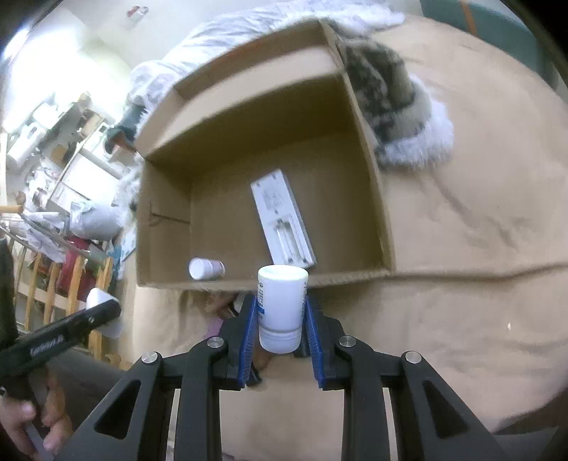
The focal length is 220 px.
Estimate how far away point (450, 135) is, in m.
0.195
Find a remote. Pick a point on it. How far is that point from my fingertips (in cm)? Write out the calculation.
Where the fingertips would meet: pixel (284, 305), depth ≈ 12.9 cm
Remote: pixel (282, 223), depth ≈ 24.8 cm
Forward = object depth - fingertip depth = 24.8 - 12.9 = 11.9 cm
Right of the fingertips ≈ -0.1 cm
Down from the fingertips ≈ -6.0 cm
Total distance = √(forward² + right² + down²) = √(11.9² + (-0.1)² + (-6.0)²) = 13.3 cm
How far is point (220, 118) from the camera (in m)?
0.205
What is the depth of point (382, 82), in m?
0.222
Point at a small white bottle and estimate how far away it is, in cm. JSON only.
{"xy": [281, 307], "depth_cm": 10.6}
